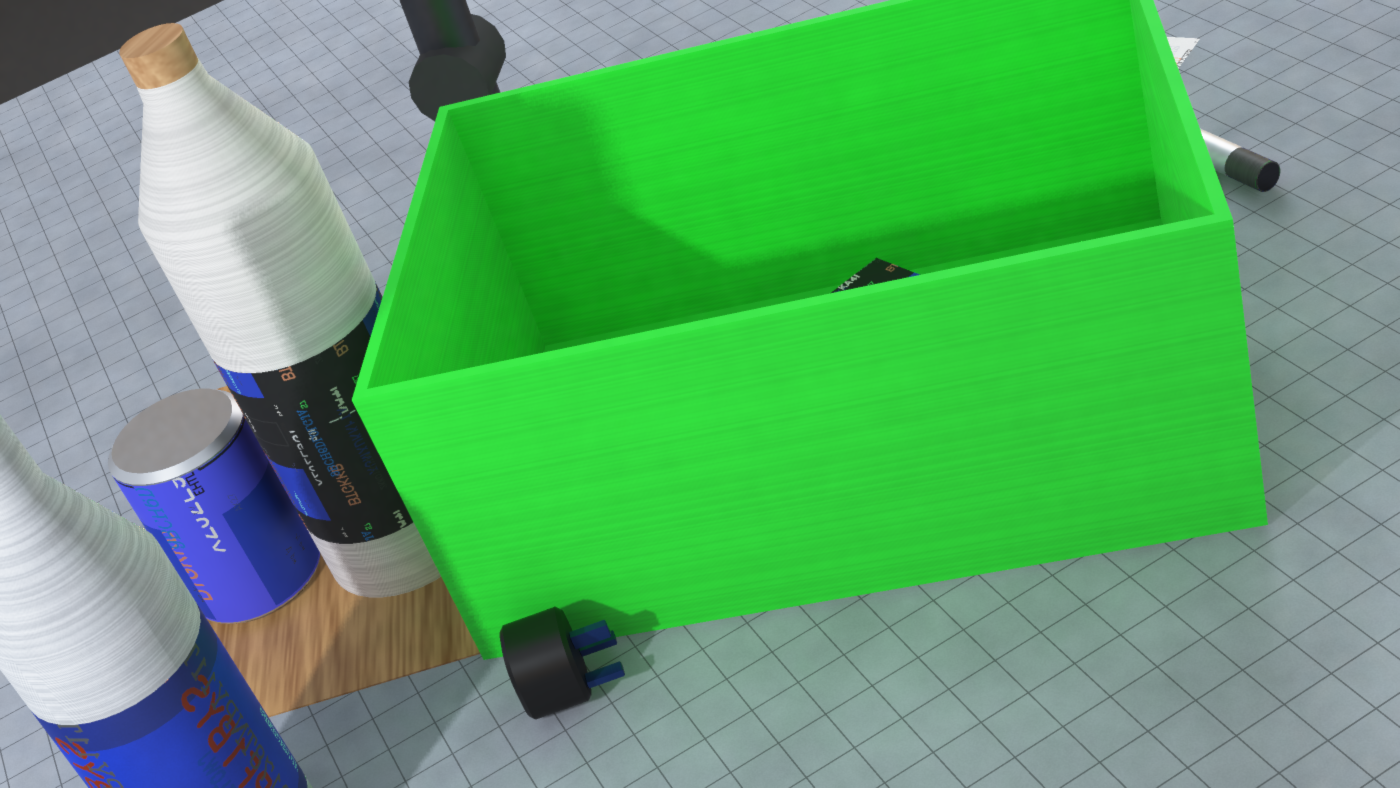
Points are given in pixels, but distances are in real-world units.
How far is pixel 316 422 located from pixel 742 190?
28.3 cm

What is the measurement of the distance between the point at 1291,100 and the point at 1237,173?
0.094 m

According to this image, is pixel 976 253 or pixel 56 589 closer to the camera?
pixel 56 589

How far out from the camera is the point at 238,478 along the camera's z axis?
0.917 m

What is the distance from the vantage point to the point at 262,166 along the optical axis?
81.4 cm

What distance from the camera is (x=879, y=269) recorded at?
92.4 cm

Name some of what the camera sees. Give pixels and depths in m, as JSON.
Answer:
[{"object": "battery", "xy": [1241, 163], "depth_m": 1.013}, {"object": "bottle", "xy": [273, 302], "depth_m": 0.834}]

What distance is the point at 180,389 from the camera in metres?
1.170

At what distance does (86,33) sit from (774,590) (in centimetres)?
317.8

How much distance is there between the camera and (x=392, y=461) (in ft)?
2.659

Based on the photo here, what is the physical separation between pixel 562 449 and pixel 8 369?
62.0cm

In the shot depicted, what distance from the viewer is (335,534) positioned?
92.4 centimetres

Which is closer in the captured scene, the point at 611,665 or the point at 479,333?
the point at 611,665

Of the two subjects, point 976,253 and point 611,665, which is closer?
point 611,665

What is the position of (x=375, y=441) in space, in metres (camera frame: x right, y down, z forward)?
(-0.145, 0.021, 0.803)

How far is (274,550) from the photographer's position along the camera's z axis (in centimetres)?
94.5

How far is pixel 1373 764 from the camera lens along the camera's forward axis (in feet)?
2.311

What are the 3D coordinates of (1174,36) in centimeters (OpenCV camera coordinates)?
(31.0, -23.3, 117.1)
